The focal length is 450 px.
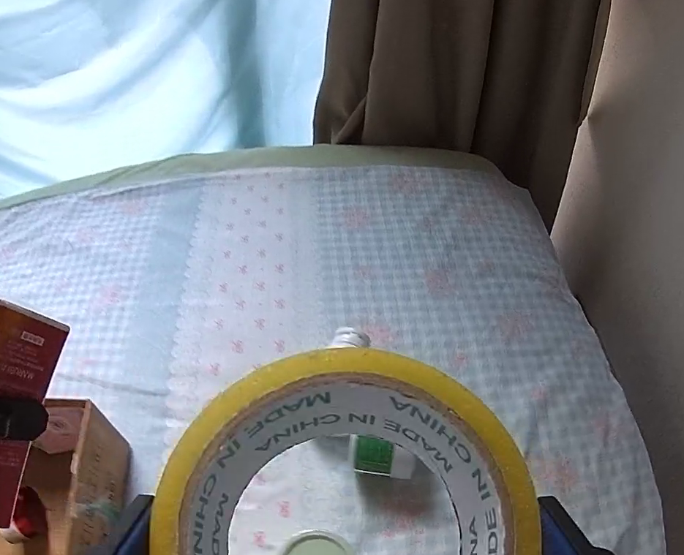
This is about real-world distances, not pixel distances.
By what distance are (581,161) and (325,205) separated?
494 mm

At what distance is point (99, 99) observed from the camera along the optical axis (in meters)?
0.851

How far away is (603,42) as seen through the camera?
58.9 cm

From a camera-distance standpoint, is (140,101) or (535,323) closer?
(535,323)

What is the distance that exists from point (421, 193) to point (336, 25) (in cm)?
32.2

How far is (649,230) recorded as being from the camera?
0.569m

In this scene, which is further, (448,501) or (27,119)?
(27,119)

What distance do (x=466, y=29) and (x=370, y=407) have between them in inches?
29.53

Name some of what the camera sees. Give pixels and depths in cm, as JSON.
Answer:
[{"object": "red box", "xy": [6, 382], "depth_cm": 14.3}, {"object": "green-labelled jar", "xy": [380, 455], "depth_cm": 34.9}, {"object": "open cardboard box", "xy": [102, 463], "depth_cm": 33.3}]

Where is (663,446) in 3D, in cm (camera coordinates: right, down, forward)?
(47.2, 21.6, 49.5)

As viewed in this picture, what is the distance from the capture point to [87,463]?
307mm

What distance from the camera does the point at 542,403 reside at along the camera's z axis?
431 mm

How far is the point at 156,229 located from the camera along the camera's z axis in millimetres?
637

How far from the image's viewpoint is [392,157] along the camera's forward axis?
0.763 meters

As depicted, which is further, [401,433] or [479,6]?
[479,6]

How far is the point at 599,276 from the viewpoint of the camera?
2.327 ft

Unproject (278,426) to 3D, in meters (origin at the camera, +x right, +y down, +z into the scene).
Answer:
(-0.015, 0.035, 0.101)

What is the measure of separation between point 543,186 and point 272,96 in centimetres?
59.6
